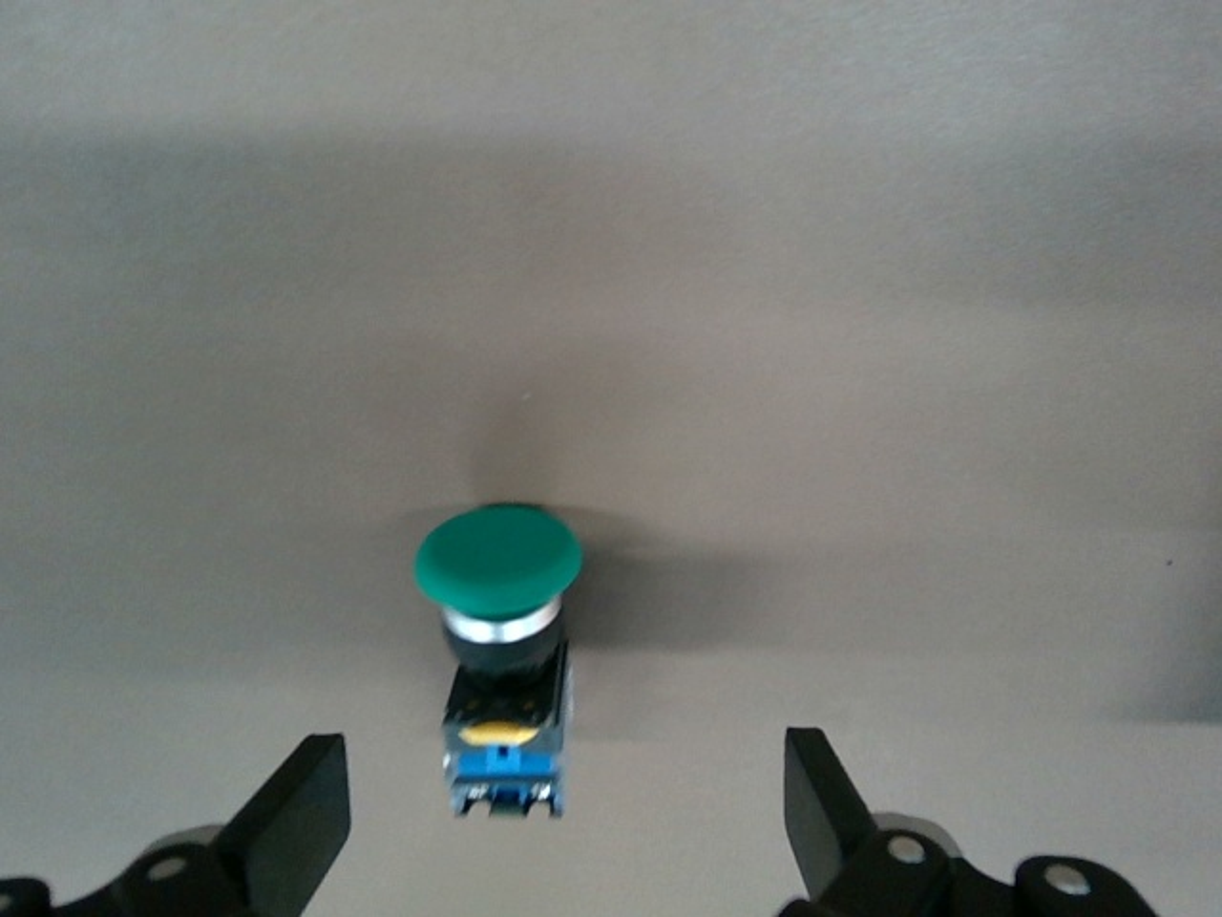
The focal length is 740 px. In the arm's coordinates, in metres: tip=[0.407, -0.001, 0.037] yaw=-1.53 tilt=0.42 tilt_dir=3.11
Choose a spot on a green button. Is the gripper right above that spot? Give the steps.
Green button: pixel (493, 562)
Spot straight below the gripper: (583, 609)
Gap right in the picture ≈ -0.019 m
Gap up in the picture ≈ 0.032 m
Picture right, in the arm's axes = (cos(yaw), sin(yaw)) = (cos(-1.53), sin(-1.53)) = (0.041, -0.999)
Picture up, in the arm's axes = (-sin(yaw), cos(yaw)) = (0.999, 0.041)
Move = gap right × picture right + gap up × picture up = -0.019 × (0.041, -0.999) + 0.032 × (0.999, 0.041) = (0.031, 0.020) m
New position = tip + move = (0.407, -0.001) + (0.031, 0.020) = (0.438, 0.019) m
Distance to move = √(0.031² + 0.020²) = 0.037 m
Lined up (within 0.02 m)? 0.037 ≥ 0.02, so no
